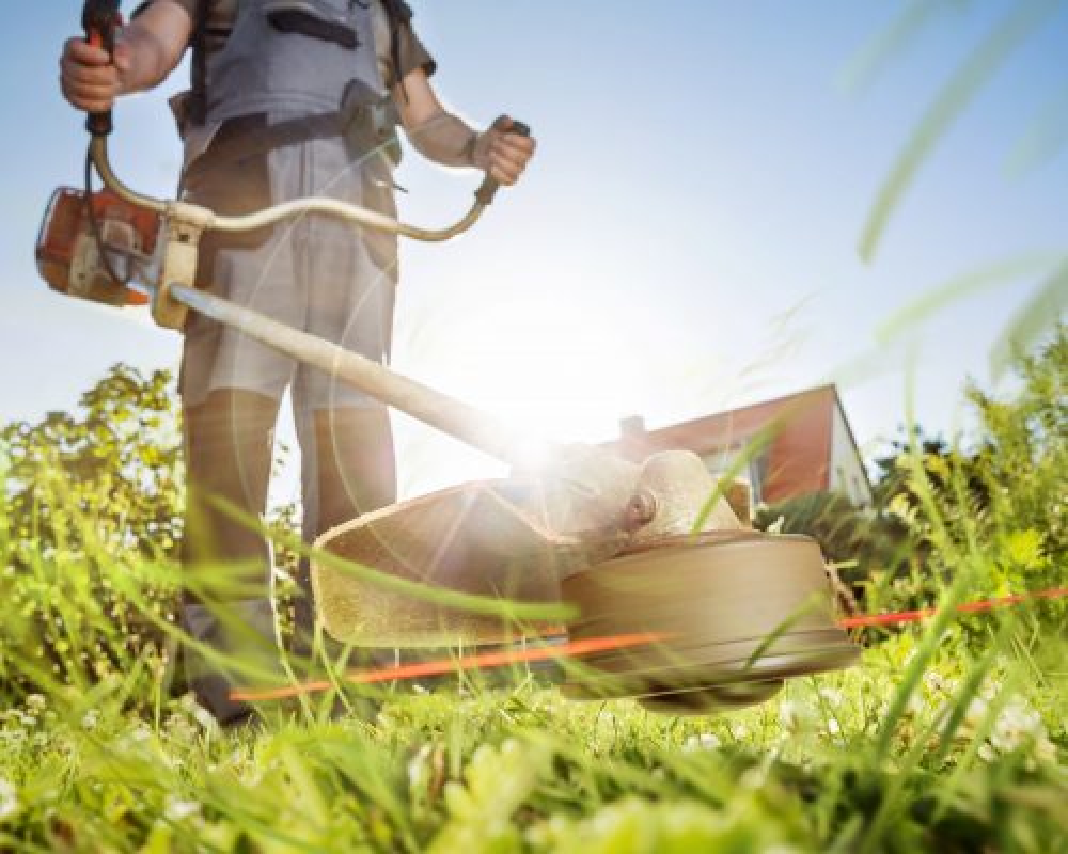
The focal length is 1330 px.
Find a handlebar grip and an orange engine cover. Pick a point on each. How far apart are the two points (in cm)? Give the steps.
Handlebar grip: at (492, 180), depth ≈ 207.7 cm
Orange engine cover: at (82, 248), depth ≈ 228.0 cm
Gap in the image plane ≈ 71.5 cm
Depth gap = 228.0 − 207.7 = 20.3 cm
Total distance = √(gap in the image plane² + depth gap²) = √(71.5² + 20.3²) = 74.3 cm
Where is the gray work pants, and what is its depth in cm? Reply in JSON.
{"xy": [253, 391], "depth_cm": 192.3}
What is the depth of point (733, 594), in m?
1.23
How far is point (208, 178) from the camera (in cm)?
203.5
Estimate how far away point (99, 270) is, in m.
2.24
